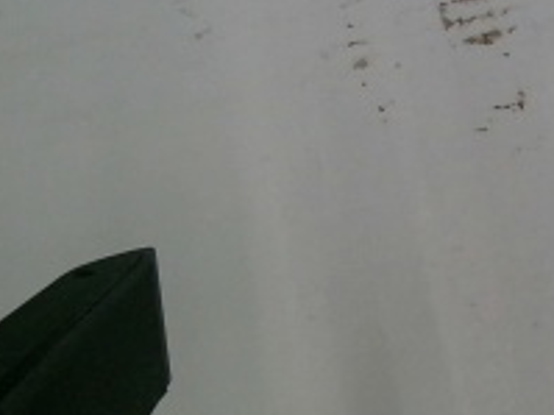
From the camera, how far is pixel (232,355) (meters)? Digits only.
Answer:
0.217
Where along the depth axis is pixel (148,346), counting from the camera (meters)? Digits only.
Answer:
0.093
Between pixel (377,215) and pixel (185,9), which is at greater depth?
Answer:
pixel (185,9)
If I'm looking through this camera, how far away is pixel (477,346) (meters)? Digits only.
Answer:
0.205
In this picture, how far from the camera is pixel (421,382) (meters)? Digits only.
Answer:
0.204
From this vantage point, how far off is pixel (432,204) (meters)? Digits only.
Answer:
0.227
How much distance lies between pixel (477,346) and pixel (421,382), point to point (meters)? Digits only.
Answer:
0.024
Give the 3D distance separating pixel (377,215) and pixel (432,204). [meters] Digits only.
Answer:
0.022
